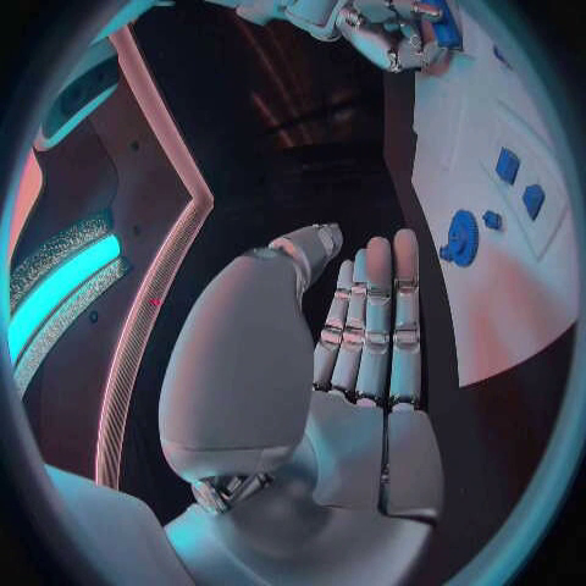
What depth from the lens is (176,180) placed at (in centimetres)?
121.9

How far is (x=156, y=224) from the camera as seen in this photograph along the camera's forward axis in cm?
113.8

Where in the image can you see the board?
(488,281)

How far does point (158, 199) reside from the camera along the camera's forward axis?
43.91 inches

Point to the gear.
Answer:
(459, 233)

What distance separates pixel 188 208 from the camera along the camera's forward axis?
4.316 feet

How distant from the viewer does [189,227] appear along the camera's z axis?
4.417 feet

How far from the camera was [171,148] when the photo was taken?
1.096 m

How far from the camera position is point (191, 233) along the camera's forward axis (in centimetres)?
136.0
